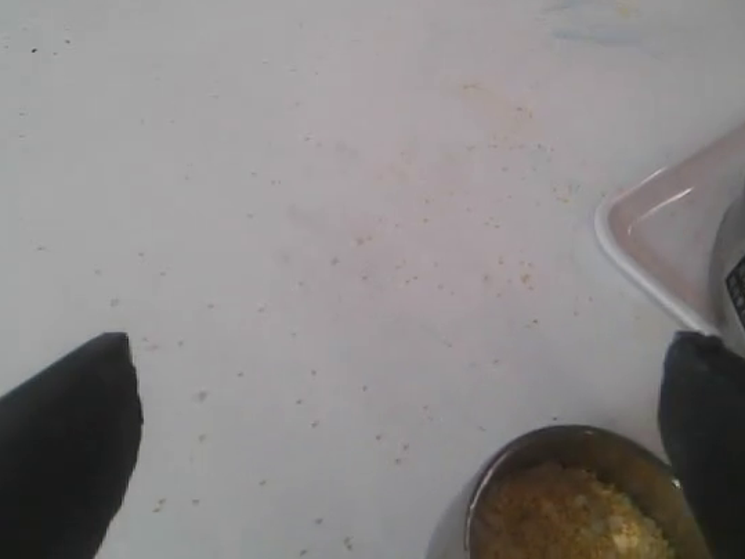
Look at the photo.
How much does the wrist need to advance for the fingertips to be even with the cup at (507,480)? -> About 4.9 cm.
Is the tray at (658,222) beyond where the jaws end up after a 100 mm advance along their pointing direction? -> Yes.
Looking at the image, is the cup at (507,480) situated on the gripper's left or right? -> Right.
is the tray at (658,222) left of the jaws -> No.
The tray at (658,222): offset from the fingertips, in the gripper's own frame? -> Right: 13.2 cm / down: 5.9 cm / forward: 21.7 cm.
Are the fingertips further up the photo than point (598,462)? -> Yes.
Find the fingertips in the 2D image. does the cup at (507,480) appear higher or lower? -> Lower.
